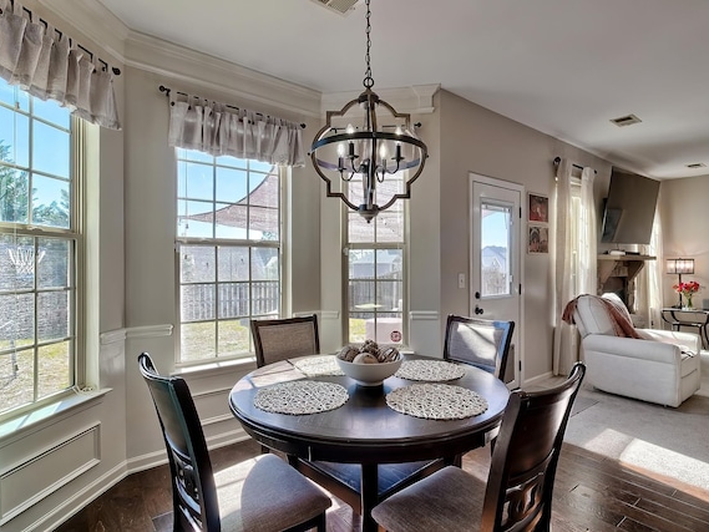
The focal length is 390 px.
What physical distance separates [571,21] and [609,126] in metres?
2.29

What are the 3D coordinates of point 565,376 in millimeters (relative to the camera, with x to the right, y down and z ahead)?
(2436, 1281, 4460)

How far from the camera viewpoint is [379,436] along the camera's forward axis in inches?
48.5

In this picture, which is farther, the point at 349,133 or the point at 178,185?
the point at 178,185

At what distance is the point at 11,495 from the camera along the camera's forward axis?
1811 millimetres

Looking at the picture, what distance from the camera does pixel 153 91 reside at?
2599 mm

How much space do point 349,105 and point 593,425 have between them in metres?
3.05

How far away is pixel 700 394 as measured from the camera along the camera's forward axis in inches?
149

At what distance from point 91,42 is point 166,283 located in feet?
4.78

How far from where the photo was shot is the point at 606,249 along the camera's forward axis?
5398mm

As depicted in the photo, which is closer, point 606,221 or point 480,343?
point 480,343

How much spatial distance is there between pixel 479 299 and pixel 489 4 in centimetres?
226

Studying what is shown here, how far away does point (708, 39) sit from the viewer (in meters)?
2.48

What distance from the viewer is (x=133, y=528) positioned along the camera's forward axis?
194cm

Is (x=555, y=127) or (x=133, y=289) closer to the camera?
(x=133, y=289)

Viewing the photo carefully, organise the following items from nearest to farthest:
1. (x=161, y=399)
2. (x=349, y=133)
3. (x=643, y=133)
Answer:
(x=161, y=399) < (x=349, y=133) < (x=643, y=133)

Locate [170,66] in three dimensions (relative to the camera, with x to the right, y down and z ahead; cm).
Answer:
(-123, -133, 264)

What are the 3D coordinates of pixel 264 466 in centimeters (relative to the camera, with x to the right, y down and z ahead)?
(-36, 81, 159)

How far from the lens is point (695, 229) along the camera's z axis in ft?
20.7

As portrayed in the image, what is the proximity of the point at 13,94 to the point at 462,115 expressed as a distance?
303 cm

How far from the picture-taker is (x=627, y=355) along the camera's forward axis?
355cm

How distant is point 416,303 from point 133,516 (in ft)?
7.45

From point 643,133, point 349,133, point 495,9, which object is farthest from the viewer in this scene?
point 643,133
